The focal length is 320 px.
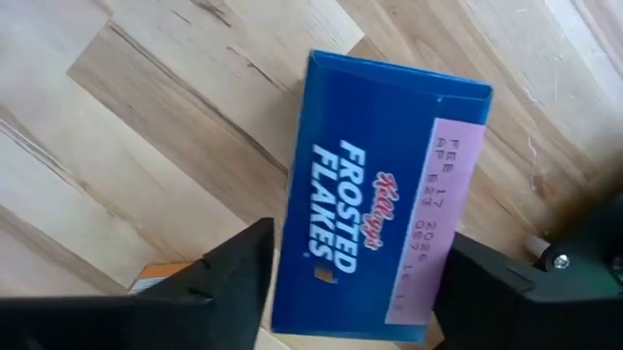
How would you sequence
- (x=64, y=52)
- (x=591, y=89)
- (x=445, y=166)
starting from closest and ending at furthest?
1. (x=445, y=166)
2. (x=64, y=52)
3. (x=591, y=89)

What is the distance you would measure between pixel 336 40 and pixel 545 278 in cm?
15.5

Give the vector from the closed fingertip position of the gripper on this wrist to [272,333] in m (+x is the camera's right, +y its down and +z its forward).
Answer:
(-0.043, 0.096, 0.117)

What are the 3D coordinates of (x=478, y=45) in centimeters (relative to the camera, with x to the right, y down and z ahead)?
(9.5, -7.7, 18.5)

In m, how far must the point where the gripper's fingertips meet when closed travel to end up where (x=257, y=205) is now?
0.103

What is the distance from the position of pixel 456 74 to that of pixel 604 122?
0.108m

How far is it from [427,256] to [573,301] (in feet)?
0.115

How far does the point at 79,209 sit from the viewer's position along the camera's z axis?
0.191m

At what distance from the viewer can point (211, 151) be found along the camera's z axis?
18.9 centimetres

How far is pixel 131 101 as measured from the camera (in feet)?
0.583

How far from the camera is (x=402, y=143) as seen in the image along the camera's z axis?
0.072 m

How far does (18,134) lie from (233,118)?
4.76 inches

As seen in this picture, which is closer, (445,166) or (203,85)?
(445,166)

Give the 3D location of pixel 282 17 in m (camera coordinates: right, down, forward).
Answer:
(-0.019, -0.087, 0.173)

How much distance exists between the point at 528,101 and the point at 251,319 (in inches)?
8.13

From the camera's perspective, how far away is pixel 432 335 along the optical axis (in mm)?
238

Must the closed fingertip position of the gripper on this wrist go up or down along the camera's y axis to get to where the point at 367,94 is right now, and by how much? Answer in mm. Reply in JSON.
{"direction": "up", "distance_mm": 36}

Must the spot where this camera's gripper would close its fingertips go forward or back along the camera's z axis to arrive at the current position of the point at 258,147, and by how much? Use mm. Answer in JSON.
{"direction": "forward", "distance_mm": 81}

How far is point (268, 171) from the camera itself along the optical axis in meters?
0.195

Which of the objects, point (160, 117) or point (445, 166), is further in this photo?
point (160, 117)

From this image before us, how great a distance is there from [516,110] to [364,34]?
0.108 m

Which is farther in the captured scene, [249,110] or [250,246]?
[249,110]

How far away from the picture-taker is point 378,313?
83 mm

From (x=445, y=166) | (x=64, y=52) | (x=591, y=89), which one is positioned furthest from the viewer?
(x=591, y=89)

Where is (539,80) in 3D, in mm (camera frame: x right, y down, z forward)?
(138, -59, 194)

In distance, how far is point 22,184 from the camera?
0.184 metres

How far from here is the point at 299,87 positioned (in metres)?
0.183
